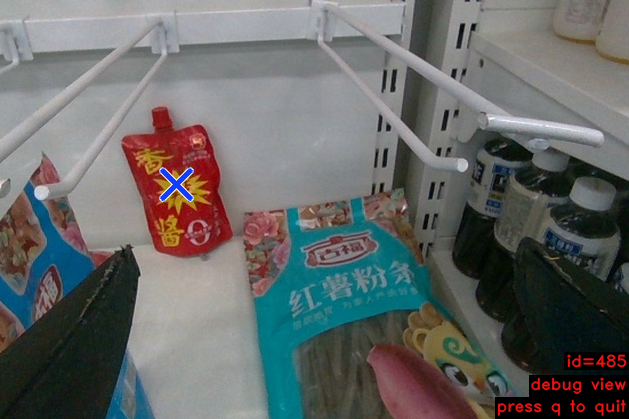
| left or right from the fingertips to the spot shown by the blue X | Left. |
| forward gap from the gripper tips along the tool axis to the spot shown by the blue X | 35.3 cm. |
